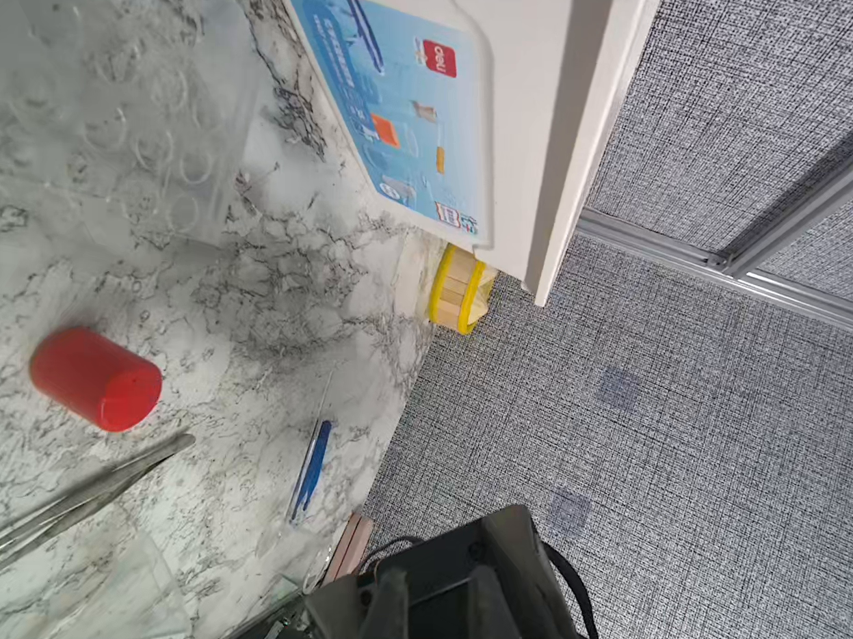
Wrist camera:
Viewing the camera frame correctly, on which side of the gripper is the red vial, left or right? Answer: left
Counting pixel columns from the left edge, does the red vial come after the middle column? Answer: no
